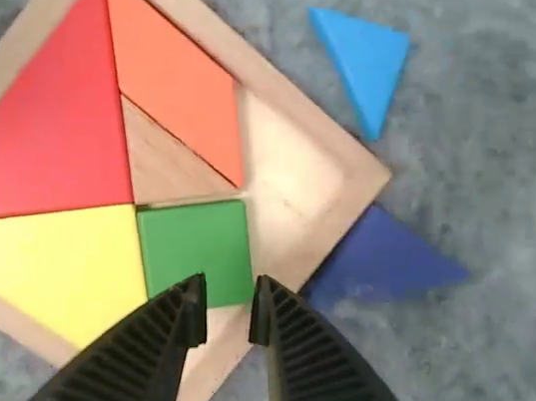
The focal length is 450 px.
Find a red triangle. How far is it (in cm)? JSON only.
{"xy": [50, 137], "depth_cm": 14.4}
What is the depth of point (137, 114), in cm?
14.7
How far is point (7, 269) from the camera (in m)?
0.146
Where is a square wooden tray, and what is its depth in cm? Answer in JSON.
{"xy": [293, 183], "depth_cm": 15.8}
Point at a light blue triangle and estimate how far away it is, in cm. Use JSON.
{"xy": [364, 58], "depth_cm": 14.7}
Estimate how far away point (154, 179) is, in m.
0.150
